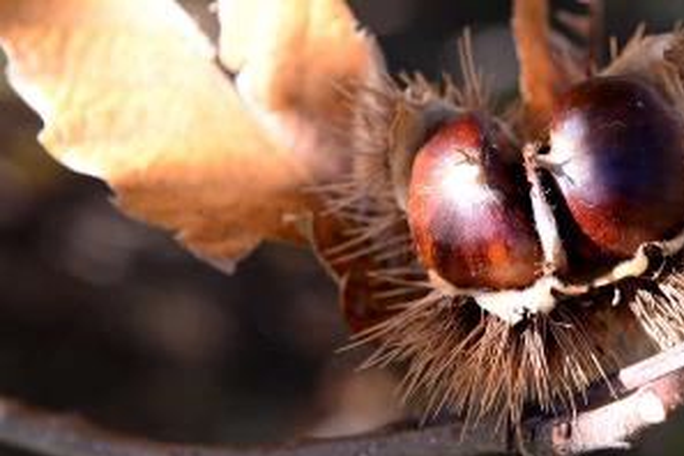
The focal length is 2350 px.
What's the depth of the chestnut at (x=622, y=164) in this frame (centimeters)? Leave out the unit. 35.2
